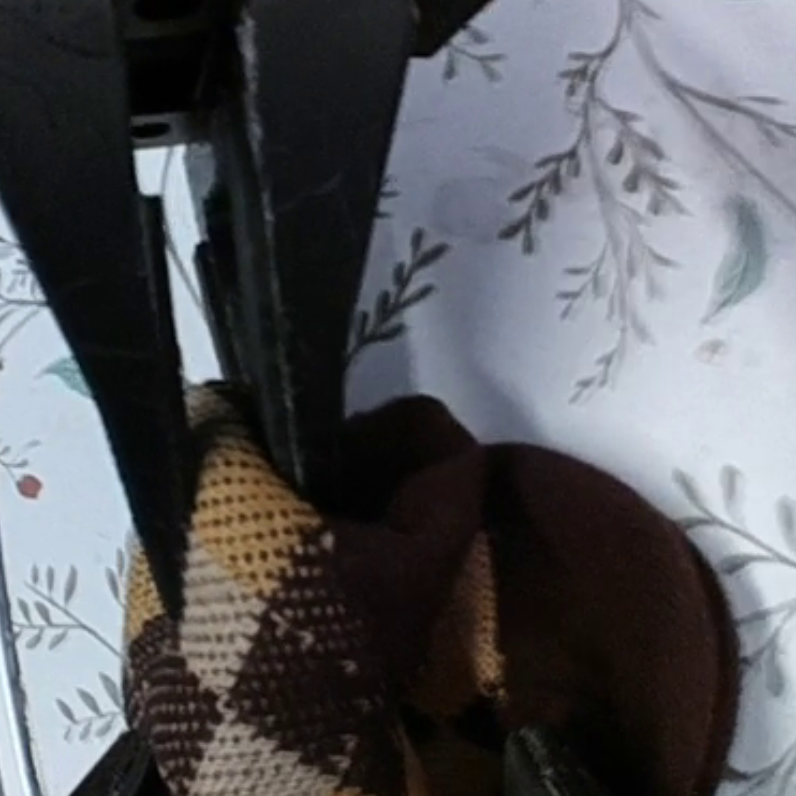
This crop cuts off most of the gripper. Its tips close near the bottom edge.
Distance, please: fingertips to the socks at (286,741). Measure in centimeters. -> 2.4 cm
